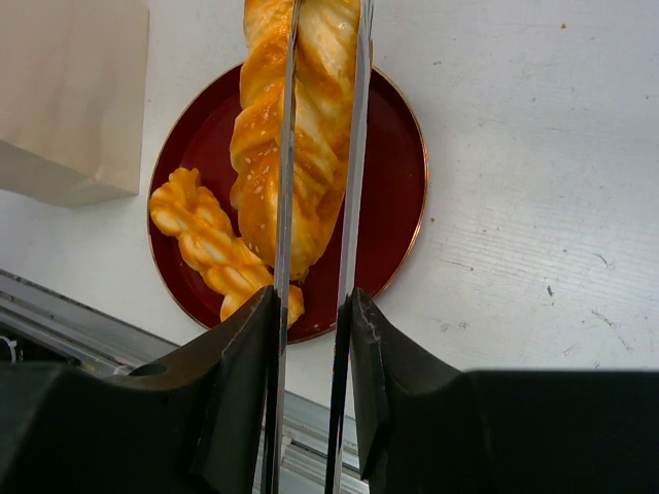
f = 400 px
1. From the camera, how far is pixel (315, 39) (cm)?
17.6
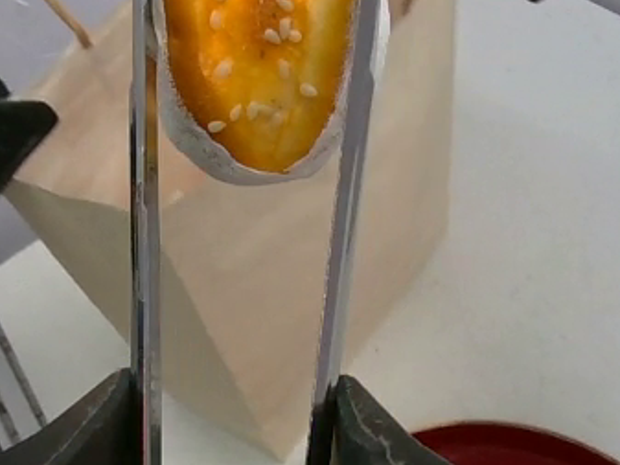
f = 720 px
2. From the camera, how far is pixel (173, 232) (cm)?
32.6
